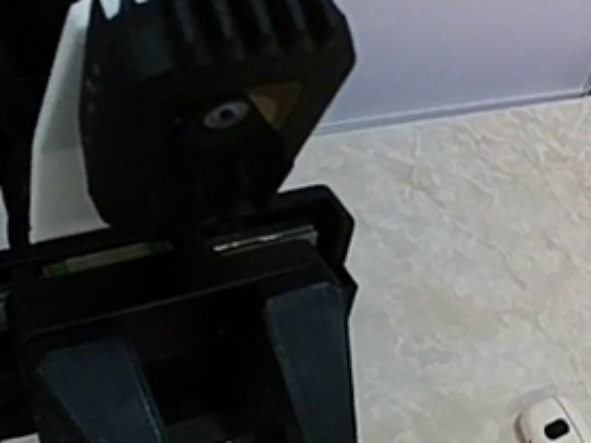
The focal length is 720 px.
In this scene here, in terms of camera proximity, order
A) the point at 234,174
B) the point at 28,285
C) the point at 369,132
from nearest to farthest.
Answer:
1. the point at 234,174
2. the point at 28,285
3. the point at 369,132

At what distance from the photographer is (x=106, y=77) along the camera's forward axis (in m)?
0.10

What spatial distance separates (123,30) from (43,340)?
0.236ft

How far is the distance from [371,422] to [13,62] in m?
0.37

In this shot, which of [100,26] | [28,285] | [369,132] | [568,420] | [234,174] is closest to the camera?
[100,26]

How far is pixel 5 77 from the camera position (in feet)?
0.60

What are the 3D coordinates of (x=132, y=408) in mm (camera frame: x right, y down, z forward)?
(-31, 36, 132)

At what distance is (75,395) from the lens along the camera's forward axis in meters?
0.13

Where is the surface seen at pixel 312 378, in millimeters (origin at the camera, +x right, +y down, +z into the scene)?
(4, 32, 146)

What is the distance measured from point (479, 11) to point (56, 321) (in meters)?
0.63

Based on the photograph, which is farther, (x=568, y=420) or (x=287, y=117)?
(x=568, y=420)

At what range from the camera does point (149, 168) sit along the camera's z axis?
112 mm

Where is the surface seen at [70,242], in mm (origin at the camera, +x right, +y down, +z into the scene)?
(-50, 5, 155)

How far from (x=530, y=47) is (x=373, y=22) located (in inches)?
7.94

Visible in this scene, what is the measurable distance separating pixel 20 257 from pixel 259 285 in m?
0.05

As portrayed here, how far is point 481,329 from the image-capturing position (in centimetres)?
53.9

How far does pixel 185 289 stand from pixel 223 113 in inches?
2.27

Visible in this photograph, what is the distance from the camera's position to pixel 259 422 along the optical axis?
0.17 metres

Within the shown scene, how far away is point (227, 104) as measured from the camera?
10.2cm

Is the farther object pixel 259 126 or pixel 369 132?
pixel 369 132

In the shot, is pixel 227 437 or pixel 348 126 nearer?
pixel 227 437

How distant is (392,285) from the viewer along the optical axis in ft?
1.83

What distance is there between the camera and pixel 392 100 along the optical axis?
2.394 feet
